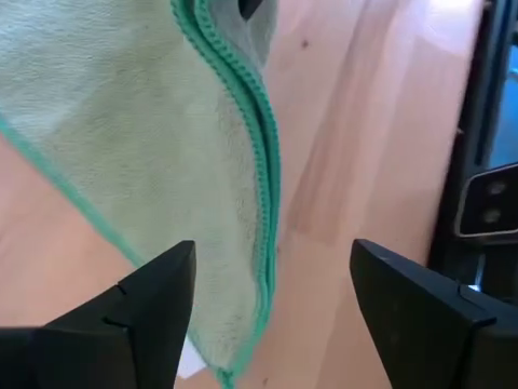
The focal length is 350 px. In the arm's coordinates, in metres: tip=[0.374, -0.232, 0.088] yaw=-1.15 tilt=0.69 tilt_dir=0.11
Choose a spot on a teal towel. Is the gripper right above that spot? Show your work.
Teal towel: at (113, 82)
Spot straight below the gripper: (218, 279)
Error right in the picture ≈ -0.067 m
Error up in the picture ≈ 0.115 m
Picture right, in the arm's axes = (cos(yaw), sin(yaw)) = (cos(-1.15), sin(-1.15)) = (0.408, -0.913)
Picture up, in the arm's axes = (-sin(yaw), cos(yaw)) = (0.913, 0.408)
Move = error right × picture right + error up × picture up = -0.067 × (0.408, -0.913) + 0.115 × (0.913, 0.408) = (0.078, 0.108) m
Goal = tip + move = (0.374, -0.232) + (0.078, 0.108) = (0.452, -0.124) m
Distance to move = √(0.078² + 0.108²) = 0.133 m
Lined up (within 0.02 m)? 0.133 ≥ 0.02, so no
